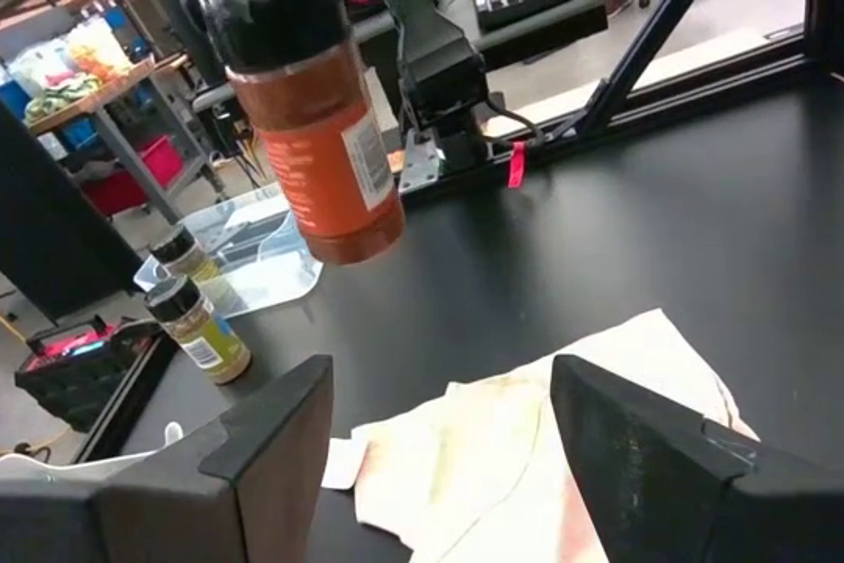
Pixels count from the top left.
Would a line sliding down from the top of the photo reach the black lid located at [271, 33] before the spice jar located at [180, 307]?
yes
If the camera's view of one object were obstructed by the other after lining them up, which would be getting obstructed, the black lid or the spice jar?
the spice jar
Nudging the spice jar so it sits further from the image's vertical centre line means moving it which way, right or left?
left
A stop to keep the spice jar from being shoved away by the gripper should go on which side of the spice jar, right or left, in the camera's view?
left
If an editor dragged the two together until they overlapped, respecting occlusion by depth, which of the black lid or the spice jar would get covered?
the spice jar
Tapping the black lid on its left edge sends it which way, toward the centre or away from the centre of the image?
toward the centre
